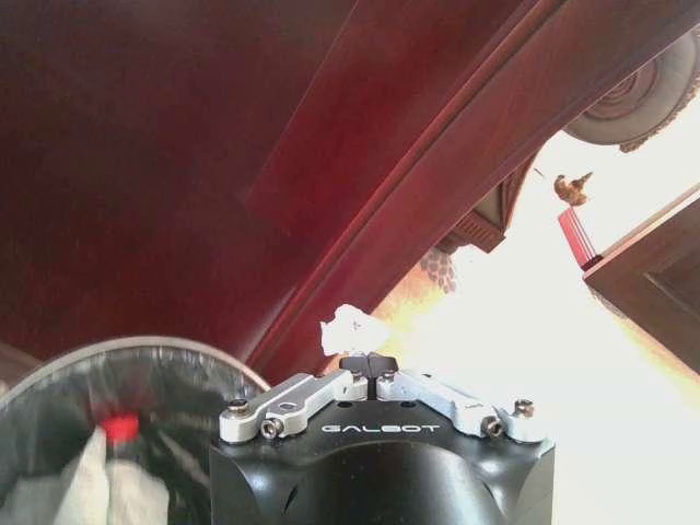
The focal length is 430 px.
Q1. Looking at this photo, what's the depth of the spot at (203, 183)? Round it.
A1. 65 cm or so.

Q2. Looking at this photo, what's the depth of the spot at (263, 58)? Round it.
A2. 55 cm or so.

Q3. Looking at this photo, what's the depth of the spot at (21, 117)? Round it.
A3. 56 cm or so.

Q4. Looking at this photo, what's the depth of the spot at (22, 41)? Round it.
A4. 55 cm or so.

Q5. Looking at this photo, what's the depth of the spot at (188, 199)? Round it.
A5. 64 cm or so.

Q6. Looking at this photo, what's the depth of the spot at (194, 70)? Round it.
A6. 56 cm or so.

